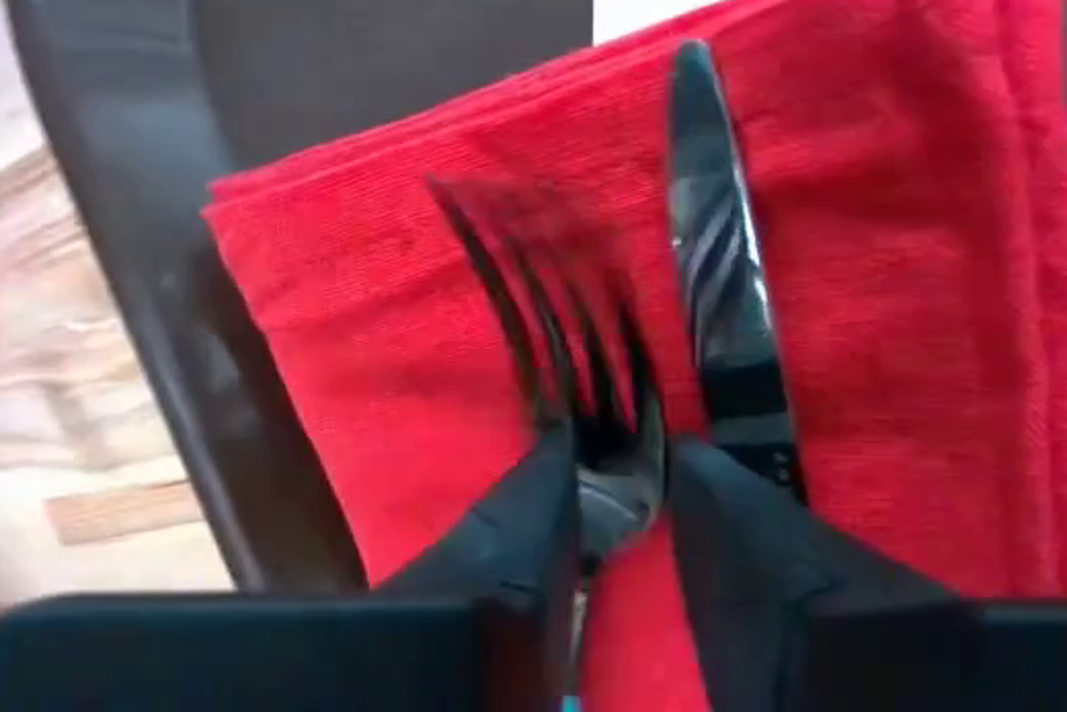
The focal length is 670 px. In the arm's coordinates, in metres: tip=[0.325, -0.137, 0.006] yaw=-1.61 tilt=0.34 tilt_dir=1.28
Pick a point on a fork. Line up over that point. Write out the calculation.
Fork: pixel (618, 433)
Spot straight below the gripper: (632, 463)
Offset right in the image ≈ 0.000 m
Offset up in the image ≈ 0.009 m
Image right, in the arm's axes = (cos(yaw), sin(yaw)) = (cos(-1.61), sin(-1.61)) = (-0.039, -0.999)
Image up, in the arm's axes = (-sin(yaw), cos(yaw)) = (0.999, -0.039)
Move = offset right × image right + offset up × image up = 0.000 × (-0.039, -0.999) + 0.009 × (0.999, -0.039) = (0.009, 0.000) m
New position = tip + move = (0.325, -0.137) + (0.009, 0.000) = (0.334, -0.137) m
Distance to move = √(0.009² + 0.000²) = 0.009 m
Lined up already (within 0.02 m)? 0.009 < 0.02, so yes
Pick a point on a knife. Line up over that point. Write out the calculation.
Knife: pixel (715, 236)
Spot straight below the gripper: (632, 463)
Offset right in the image ≈ 0.012 m
Offset up in the image ≈ 0.039 m
Image right, in the arm's axes = (cos(yaw), sin(yaw)) = (cos(-1.61), sin(-1.61)) = (-0.039, -0.999)
Image up, in the arm's axes = (-sin(yaw), cos(yaw)) = (0.999, -0.039)
Move = offset right × image right + offset up × image up = 0.012 × (-0.039, -0.999) + 0.039 × (0.999, -0.039) = (0.038, -0.014) m
New position = tip + move = (0.325, -0.137) + (0.038, -0.014) = (0.363, -0.151) m
Distance to move = √(0.038² + (-0.014)²) = 0.040 m
Lined up already (within 0.02 m)? 0.040 ≥ 0.02, so no
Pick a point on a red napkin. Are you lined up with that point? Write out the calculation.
Red napkin: pixel (891, 72)
Spot straight below the gripper: (632, 463)
Offset right in the image ≈ 0.032 m
Offset up in the image ≈ 0.058 m
Image right, in the arm's axes = (cos(yaw), sin(yaw)) = (cos(-1.61), sin(-1.61)) = (-0.039, -0.999)
Image up, in the arm's axes = (-sin(yaw), cos(yaw)) = (0.999, -0.039)
Move = offset right × image right + offset up × image up = 0.032 × (-0.039, -0.999) + 0.058 × (0.999, -0.039) = (0.057, -0.034) m
New position = tip + move = (0.325, -0.137) + (0.057, -0.034) = (0.382, -0.171) m
Distance to move = √(0.057² + (-0.034)²) = 0.066 m
Lined up (within 0.02 m)? 0.066 ≥ 0.02, so no
